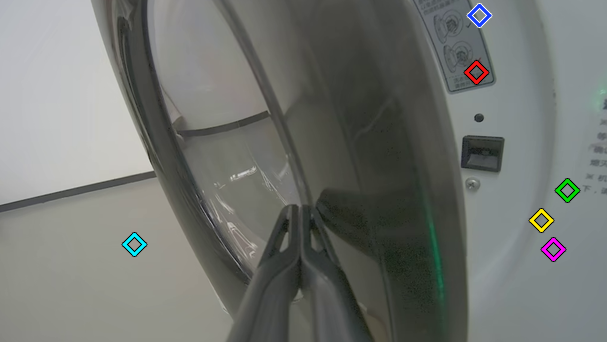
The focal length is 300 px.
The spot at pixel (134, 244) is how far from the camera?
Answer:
39.9 inches.
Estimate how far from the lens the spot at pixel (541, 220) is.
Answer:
6.0 inches.
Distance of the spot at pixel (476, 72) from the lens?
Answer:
6.0 inches.
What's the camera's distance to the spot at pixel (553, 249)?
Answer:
6.0 inches.
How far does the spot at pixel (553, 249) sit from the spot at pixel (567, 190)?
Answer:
1.4 inches.
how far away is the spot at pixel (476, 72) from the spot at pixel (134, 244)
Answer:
45.1 inches.
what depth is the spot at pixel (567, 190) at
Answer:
5.4 inches.
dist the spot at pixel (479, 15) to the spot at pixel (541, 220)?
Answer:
4.2 inches.
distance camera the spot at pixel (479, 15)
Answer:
5.5 inches.
